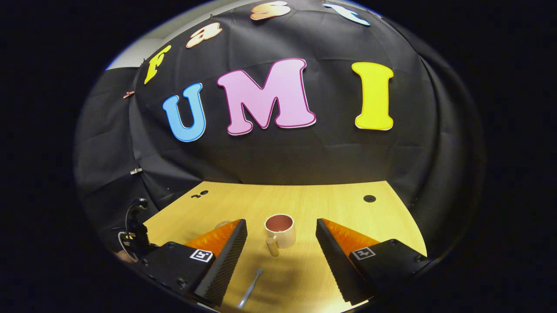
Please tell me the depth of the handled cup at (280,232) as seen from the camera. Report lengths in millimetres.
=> ~286 mm
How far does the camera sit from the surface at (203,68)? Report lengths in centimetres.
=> ~42.6 cm
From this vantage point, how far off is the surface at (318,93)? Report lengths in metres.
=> ~0.433 m
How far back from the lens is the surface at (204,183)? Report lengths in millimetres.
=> ~846 mm
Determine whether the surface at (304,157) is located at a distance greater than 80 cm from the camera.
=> nope
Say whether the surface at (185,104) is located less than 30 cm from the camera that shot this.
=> nope
